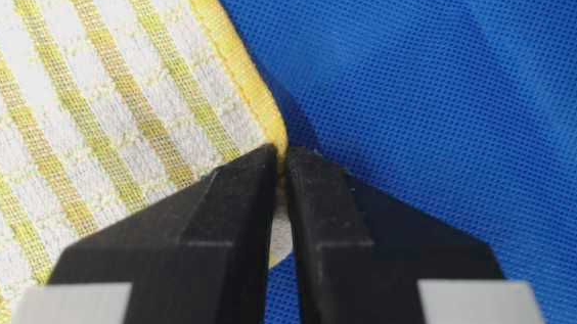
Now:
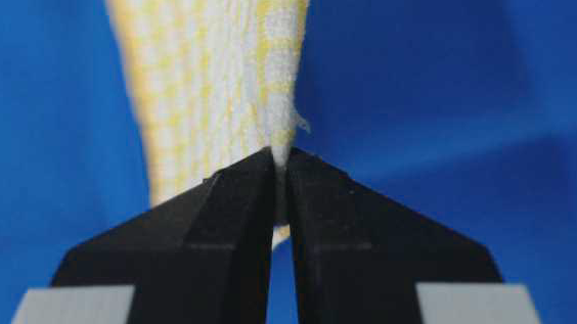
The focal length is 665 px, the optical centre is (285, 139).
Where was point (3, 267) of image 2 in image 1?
out of view
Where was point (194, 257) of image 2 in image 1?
on the gripper
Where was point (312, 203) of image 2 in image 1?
on the gripper
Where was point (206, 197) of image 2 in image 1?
on the gripper
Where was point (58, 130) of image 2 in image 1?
out of view
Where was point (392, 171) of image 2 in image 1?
out of view
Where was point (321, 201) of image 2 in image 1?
on the gripper
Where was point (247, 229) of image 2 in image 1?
on the gripper
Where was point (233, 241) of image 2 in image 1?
on the gripper
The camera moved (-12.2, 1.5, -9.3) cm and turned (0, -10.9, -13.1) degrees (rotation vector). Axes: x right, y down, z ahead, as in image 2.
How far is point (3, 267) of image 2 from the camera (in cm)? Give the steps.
Match in image 1: out of view, so can't triangulate
Depth: about 29.3 cm
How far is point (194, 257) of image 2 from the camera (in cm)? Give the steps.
Match in image 1: it moves with the camera, so can't triangulate
Depth: about 8.5 cm
